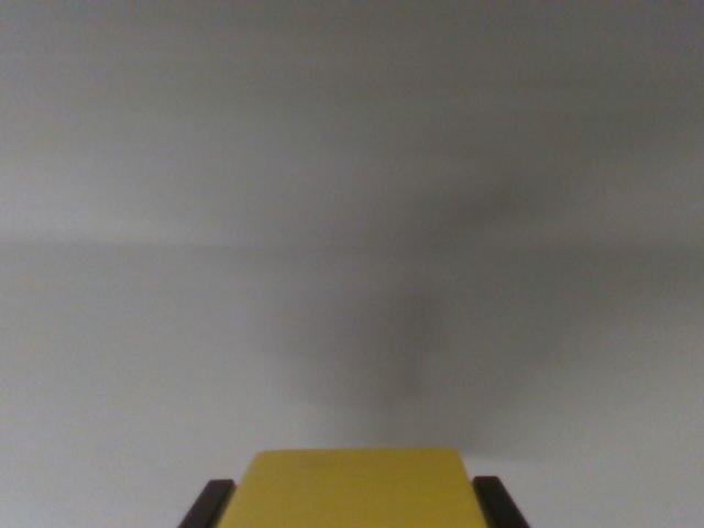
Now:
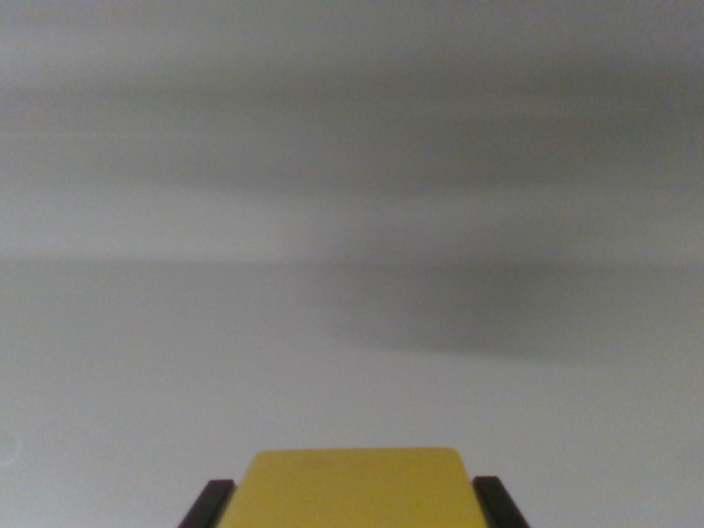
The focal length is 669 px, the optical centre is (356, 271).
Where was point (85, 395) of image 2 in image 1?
[25, 406]
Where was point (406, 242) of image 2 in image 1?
[411, 222]
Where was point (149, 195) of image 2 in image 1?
[99, 164]
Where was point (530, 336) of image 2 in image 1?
[562, 335]
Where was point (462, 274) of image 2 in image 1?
[479, 260]
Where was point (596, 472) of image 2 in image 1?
[641, 499]
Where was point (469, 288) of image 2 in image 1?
[487, 278]
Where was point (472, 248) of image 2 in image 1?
[491, 228]
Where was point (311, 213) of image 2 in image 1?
[297, 187]
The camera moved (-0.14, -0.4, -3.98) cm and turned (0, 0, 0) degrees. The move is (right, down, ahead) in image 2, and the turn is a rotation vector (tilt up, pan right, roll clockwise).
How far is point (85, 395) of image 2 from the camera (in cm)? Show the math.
In image 1: (25, 406)
Lens distortion: small
With the camera's turn undone = (25, 406) rotated by (0, 0, 0) degrees = (25, 406)
Shift in x = 25 - 85 = -60 px
Pixels from centre = 25 - 356 = -331 px
Depth = (focal length * move right - pixels from centre * move ahead) / shift = (669 * (-0.14) - (-331) * (-3.98)) / (-60) = (-93.66 - 1317.38) / (-60) = -1411.04 / (-60) = 23.5 cm
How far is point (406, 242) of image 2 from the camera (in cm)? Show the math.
In image 1: (411, 222)
Lens distortion: small
With the camera's turn undone = (411, 222) rotated by (0, 0, 0) degrees = (411, 222)
Shift in y = 222 - 242 = -20 px
Pixels from centre = 222 - 271 = -49 px
Depth = (focal length * move down - pixels from centre * move ahead) / shift = (669 * (-0.4) - (-49) * (-3.98)) / (-20) = (-267.6 - 195.02) / (-20) = -462.62 / (-20) = 23.1 cm
